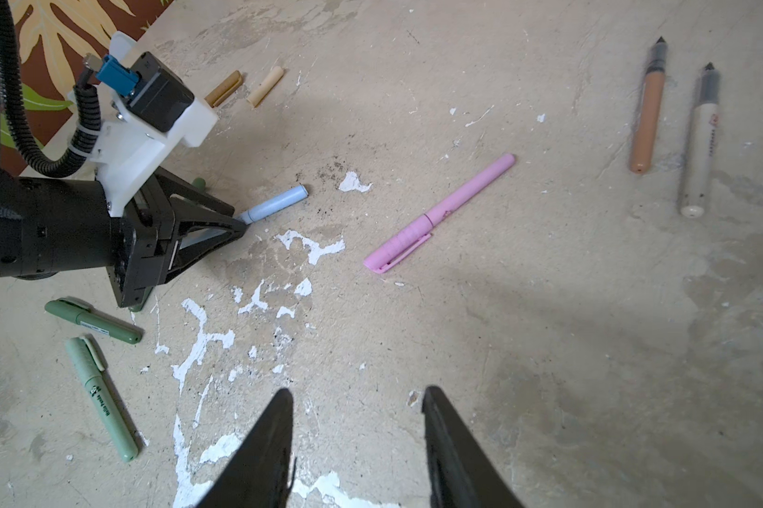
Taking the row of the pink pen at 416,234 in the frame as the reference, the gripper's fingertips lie below it.
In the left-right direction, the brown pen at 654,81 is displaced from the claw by 22.2 centimeters right.
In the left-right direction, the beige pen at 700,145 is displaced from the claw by 22.4 centimeters right.
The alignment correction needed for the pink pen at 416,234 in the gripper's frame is 4.8 centimeters right and 2.2 centimeters down.
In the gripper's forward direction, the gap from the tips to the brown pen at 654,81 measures 18.6 centimeters.
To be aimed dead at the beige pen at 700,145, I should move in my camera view up.
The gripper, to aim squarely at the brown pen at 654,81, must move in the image up.
